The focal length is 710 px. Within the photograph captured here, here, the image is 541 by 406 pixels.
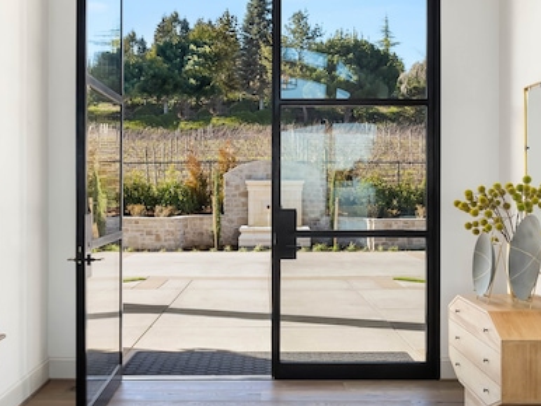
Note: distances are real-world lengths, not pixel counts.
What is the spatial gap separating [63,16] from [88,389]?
2387 millimetres

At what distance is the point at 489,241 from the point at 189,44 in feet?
25.8

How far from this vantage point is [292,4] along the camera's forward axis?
479 cm

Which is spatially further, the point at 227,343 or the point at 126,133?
the point at 126,133

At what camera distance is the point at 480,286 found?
3.92 meters

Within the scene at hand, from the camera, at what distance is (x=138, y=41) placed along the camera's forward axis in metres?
10.1

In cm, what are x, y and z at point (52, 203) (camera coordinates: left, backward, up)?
(140, -459, 0)

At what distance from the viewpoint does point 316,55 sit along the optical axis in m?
4.80

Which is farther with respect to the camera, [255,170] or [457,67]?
[255,170]

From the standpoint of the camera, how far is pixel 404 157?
188 inches

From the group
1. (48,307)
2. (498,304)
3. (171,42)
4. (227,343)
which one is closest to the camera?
(498,304)

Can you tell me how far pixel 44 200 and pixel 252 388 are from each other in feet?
5.82

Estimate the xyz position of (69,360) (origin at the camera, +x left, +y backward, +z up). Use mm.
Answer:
(1303, -4619, -1021)

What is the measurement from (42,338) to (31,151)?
1.20m

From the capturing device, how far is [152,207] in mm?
11840

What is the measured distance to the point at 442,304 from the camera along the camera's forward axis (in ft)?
15.4

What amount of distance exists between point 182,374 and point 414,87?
98.7 inches

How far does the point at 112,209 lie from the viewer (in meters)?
4.47

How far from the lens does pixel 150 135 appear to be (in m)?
11.6

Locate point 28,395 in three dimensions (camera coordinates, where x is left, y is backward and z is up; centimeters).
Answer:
(142, -420, -113)

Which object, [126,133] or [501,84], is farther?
[126,133]

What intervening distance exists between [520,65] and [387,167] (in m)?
1.05

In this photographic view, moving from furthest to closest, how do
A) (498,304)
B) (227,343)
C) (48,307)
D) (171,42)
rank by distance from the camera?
(171,42)
(227,343)
(48,307)
(498,304)
